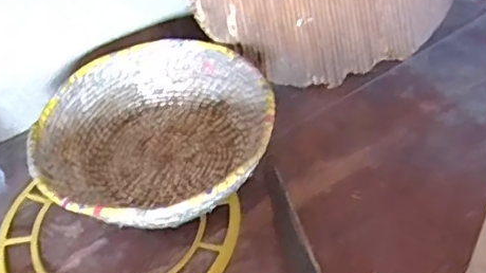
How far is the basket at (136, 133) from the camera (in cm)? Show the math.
Edge pixels: (27, 135), (272, 133)
True span ≈ 27.3 cm
Span in pixels = sqrt((272 - 27)^2 + (135 - 133)^2) = 245 px
Focal length ≈ 590 px
Distance from the camera = focal length * true span / span in pixels = 590 * 27.3 / 245 = 65.7 cm
